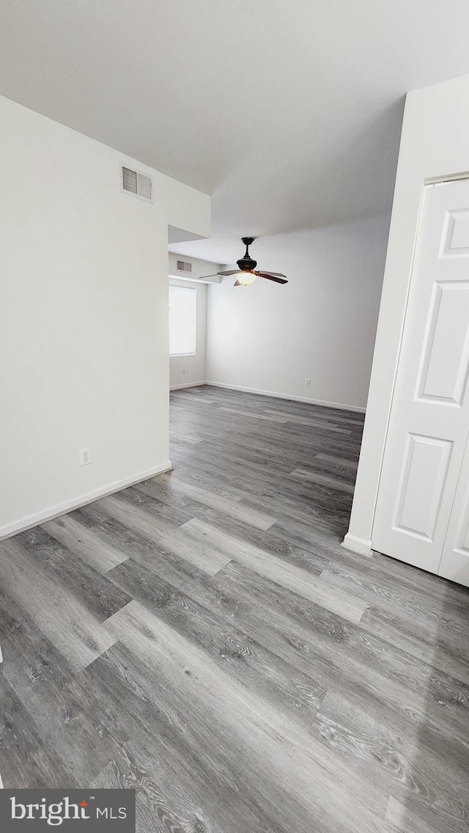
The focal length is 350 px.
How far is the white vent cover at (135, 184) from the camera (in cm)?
253.1
